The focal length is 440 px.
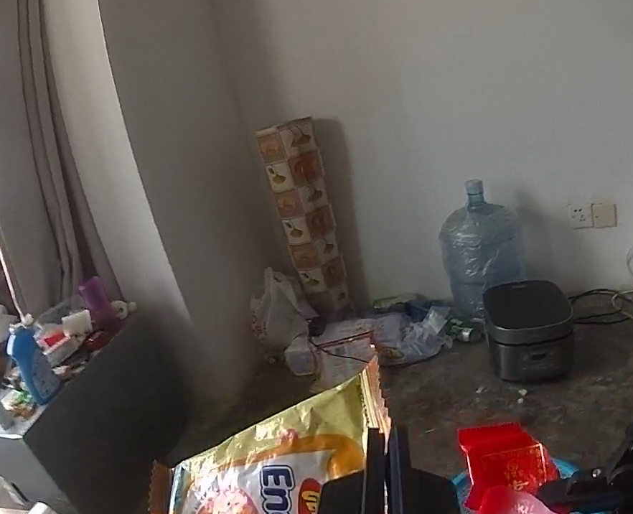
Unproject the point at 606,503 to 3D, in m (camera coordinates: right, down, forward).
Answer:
(0.145, 0.120, 0.161)

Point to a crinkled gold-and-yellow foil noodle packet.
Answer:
(263,485)

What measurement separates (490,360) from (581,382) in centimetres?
26.9

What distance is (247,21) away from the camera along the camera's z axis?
1.509 metres

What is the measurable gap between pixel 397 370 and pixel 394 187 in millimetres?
648

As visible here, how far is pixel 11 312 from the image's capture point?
50.76 inches

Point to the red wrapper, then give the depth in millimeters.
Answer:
(512, 479), 209 millimeters

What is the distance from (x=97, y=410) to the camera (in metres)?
0.985

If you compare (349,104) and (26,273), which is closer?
(26,273)

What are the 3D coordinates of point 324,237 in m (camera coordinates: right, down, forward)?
(0.026, -0.067, 1.556)

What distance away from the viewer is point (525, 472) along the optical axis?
0.211 metres

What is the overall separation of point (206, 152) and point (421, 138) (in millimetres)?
727

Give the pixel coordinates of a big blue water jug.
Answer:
(480, 247)

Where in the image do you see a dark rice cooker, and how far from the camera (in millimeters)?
(526, 329), 985 millimeters

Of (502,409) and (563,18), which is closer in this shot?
(502,409)

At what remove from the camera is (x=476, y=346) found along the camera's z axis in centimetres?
129.1

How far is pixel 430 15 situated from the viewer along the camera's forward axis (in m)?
1.292

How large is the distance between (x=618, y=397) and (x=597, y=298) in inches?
22.22

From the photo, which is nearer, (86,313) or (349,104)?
(86,313)

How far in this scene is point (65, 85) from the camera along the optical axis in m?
1.171

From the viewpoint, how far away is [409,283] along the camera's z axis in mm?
1670
